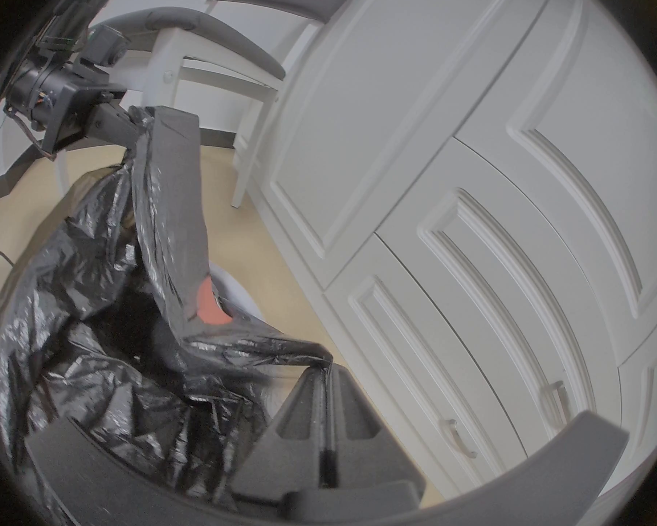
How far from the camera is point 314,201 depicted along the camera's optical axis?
39.6 cm

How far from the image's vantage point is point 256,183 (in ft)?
1.914

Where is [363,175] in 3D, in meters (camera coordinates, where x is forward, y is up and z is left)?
(0.303, 0.148, -0.060)

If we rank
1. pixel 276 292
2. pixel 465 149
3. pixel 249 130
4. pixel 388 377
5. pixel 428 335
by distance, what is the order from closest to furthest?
pixel 465 149 → pixel 428 335 → pixel 388 377 → pixel 276 292 → pixel 249 130

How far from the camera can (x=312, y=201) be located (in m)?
0.401

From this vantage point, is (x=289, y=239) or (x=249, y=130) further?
(x=249, y=130)

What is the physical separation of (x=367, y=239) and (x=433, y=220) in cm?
11.4

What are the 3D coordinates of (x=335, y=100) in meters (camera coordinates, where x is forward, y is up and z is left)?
(0.313, 0.330, -0.017)

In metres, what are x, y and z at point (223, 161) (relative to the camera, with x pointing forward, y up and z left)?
(0.741, 0.477, 0.482)

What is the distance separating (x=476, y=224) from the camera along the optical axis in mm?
197

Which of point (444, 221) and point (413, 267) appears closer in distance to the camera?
point (444, 221)

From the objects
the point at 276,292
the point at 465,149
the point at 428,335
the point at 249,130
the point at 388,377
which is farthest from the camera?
the point at 249,130

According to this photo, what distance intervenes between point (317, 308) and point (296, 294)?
6.8 cm

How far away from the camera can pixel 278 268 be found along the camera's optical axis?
0.497m

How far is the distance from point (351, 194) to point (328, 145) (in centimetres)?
12.4

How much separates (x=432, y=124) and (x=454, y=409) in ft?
1.441

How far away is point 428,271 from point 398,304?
0.246 ft

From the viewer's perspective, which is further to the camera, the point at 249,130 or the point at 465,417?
the point at 249,130

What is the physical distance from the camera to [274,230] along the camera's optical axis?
0.540 m

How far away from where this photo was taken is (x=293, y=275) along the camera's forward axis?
50.4 centimetres

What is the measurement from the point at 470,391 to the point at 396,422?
19.4 centimetres

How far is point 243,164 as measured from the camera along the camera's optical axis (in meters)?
0.491

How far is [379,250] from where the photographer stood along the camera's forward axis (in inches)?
11.93
